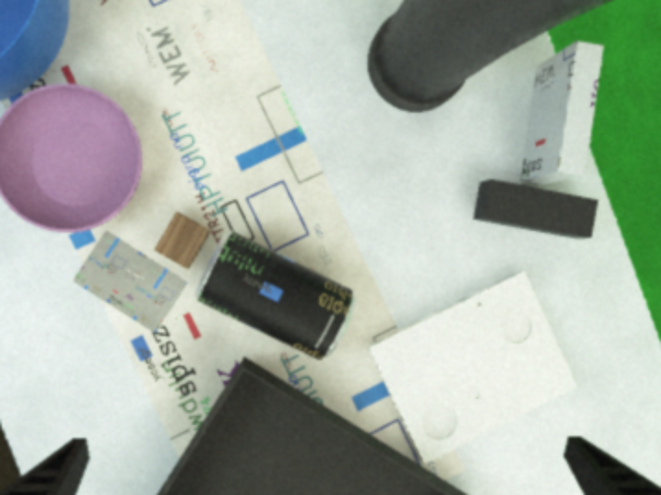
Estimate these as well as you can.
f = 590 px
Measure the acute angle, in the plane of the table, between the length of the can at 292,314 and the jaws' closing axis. around 26°
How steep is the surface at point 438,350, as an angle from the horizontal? around 0°
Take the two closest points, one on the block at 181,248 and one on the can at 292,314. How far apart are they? around 1.4 centimeters
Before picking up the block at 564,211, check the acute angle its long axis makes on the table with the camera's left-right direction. around 10°
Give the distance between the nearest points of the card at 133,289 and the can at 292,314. around 1.8 centimeters
